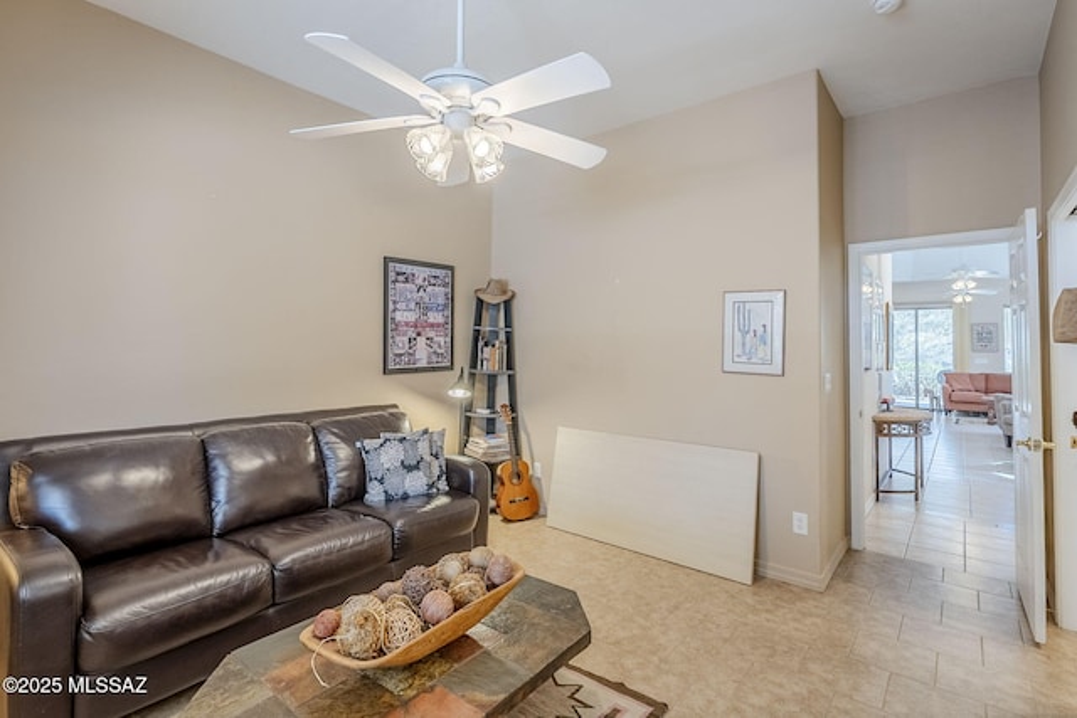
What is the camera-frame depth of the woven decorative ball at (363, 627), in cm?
140.7
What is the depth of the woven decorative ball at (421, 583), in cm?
162.8
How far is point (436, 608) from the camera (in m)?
1.51
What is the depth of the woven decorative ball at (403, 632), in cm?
143.2
